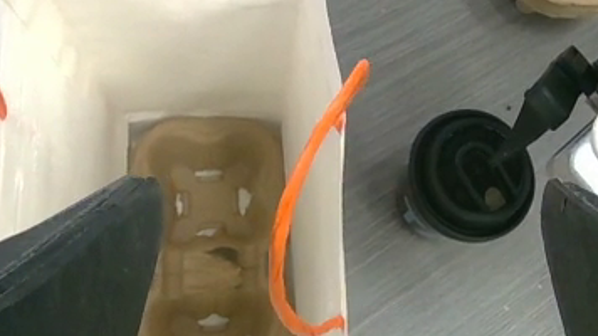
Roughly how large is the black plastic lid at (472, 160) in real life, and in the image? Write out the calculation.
True size ≈ 8.5 cm
Edge pixels: (472, 111), (472, 241)
Apparent size = 241 - 111 = 130 px
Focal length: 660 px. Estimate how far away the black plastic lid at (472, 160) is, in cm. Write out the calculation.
Distance = focal length × true size / apparent size = 660 × 8.5 / 130 = 43.2 cm
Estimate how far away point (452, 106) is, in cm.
56.4
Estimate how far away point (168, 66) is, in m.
0.365
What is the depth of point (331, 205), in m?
0.254
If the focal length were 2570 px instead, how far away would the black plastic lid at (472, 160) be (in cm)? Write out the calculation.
Distance = focal length × true size / apparent size = 2570 × 8.5 / 130 = 168.0 cm
